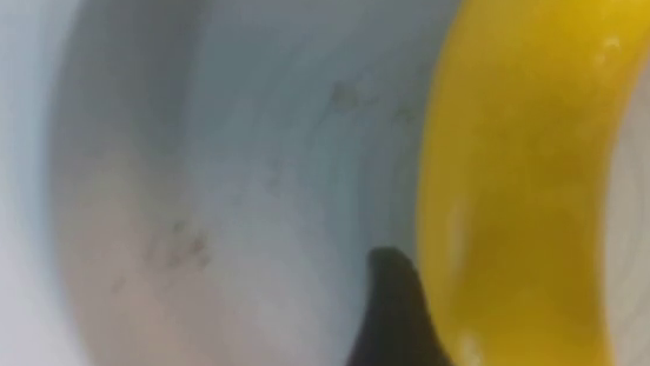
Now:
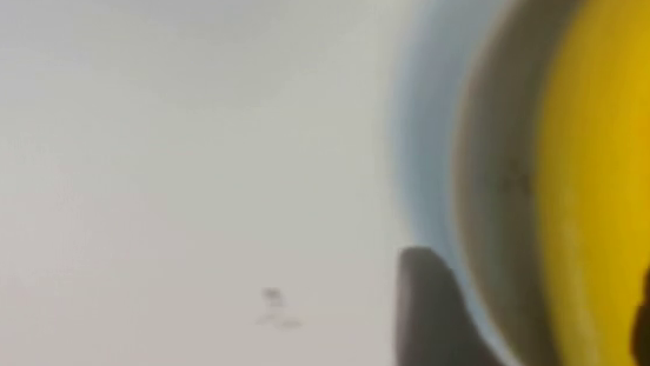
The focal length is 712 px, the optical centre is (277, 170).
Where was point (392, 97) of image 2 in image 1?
[27, 179]
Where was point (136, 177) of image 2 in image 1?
out of view
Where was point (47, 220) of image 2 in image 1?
out of view
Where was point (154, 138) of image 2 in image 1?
out of view
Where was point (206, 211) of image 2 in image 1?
out of view
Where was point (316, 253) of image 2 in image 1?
out of view
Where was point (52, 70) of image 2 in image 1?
out of view
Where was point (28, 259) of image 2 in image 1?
out of view
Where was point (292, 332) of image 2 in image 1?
out of view
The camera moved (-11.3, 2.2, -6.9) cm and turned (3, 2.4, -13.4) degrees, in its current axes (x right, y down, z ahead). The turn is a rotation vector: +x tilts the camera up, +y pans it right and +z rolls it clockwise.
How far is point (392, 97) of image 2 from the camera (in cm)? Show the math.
Match in image 1: (27, 179)
Lens distortion: small
With the camera's turn undone = (27, 179) rotated by (-3, -2.4, 13.4) degrees = (-6, 154)
Shift in x = -6 - 392 = -398 px
Pixels from centre = -6 - 277 = -283 px
Depth = (focal length * move right - pixels from centre * move ahead) / shift = (712 * (-11.3) - (-283) * (-6.9)) / (-398) = (-8045.6 - 1952.7) / (-398) = -9998.3 / (-398) = 25.1 cm
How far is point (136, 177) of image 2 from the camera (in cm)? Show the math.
Match in image 1: out of view, so can't triangulate
Depth ≈ 26.3 cm
